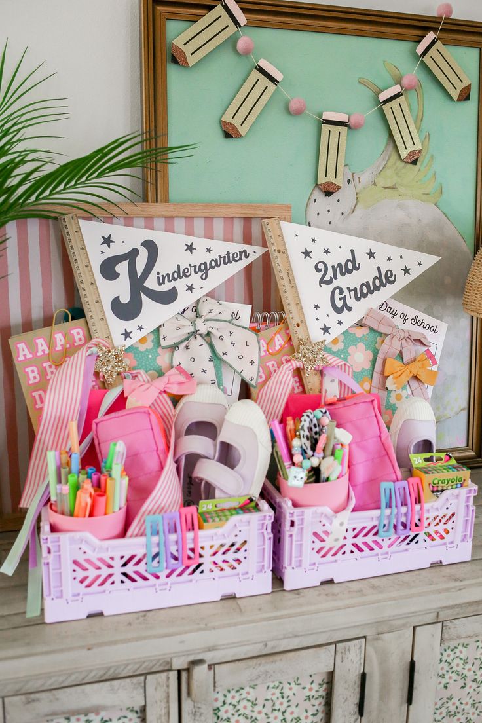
Relative to the camera, the surface at [429, 330] is deeper than the lavender plastic crate at [140, 589] by 306mm.
The range from the camera to the wooden ruler at [289, 293] is 1166mm.
Seen from the camera, the surface at [287, 342] lies further off than the pink pencil pouch at [137, 448] by about 179mm.
A straight line from the lavender plastic crate at [140, 589] to the pink pencil pouch at [137, 448] would be 162mm long.
